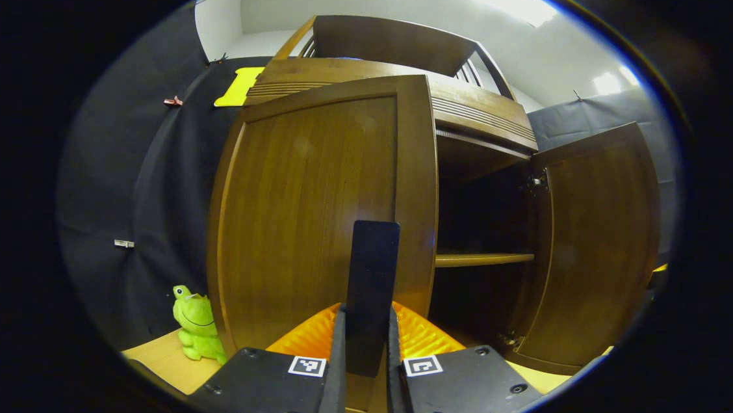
### How far back from the lens is pixel (203,153)?
~62 centimetres

### Answer this for the image: pixel (215,246) closer to the camera than pixel (314,285)? Reply YES or NO.
NO

### Estimate the real-world distance between pixel (420,126) and pixel (496,288).
~45 centimetres

### How much distance separates the camera from pixel (266,339)?
~17 centimetres

### How far is pixel (215,246) to pixel (203,153)?
~69 centimetres

### In this image, which is closer: pixel (323,332) or pixel (420,126)?
Pixel (323,332)

### How far away from the viewer does pixel (496,288) sit?
~38 centimetres

